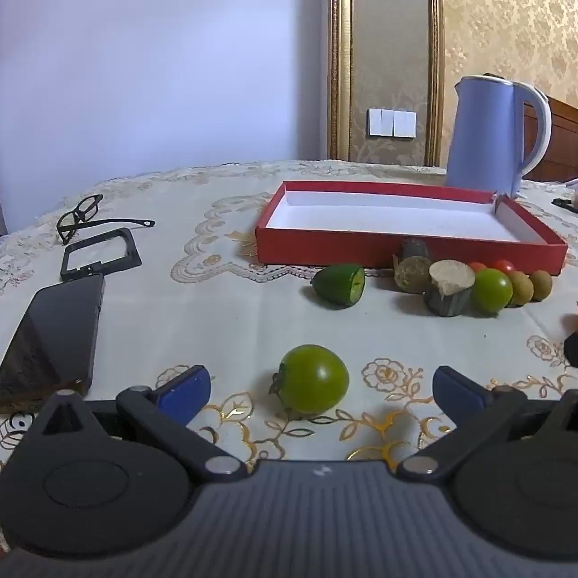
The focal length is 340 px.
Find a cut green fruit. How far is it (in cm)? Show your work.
Location: (340, 284)
Endpoints: (311, 285), (364, 285)
Span in the image = 364 - 311 = 53 px
Physical span ≈ 3.8 cm
Depth = focal length · physical span / span in the image = 340 · 3.8 / 53 = 24.4 cm
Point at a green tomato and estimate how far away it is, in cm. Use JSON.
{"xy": [491, 289], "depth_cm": 22.3}
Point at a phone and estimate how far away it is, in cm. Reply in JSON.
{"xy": [51, 352], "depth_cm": 16.7}
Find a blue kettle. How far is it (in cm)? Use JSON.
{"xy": [486, 158], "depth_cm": 51.5}
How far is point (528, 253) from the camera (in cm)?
27.9
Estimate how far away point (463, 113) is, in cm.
52.0
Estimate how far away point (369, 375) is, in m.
0.185
